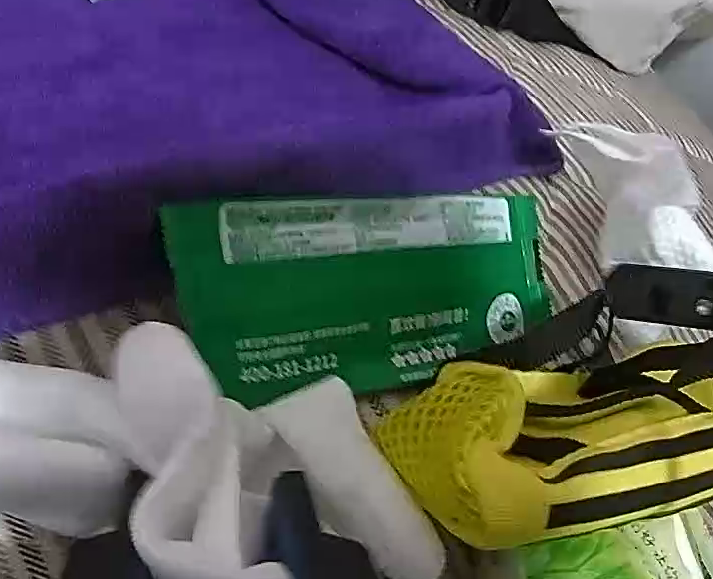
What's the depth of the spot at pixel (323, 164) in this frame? about 6.4 inches
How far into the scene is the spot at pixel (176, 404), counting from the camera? about 4.3 inches
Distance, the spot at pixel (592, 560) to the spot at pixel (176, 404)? about 4.0 inches
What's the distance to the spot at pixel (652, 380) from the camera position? about 5.7 inches
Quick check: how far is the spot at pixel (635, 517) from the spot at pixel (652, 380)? about 1.7 inches
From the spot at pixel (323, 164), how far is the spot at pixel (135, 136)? about 2.5 inches
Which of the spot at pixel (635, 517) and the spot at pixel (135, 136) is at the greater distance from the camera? the spot at pixel (135, 136)
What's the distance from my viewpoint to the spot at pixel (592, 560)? about 4.9 inches
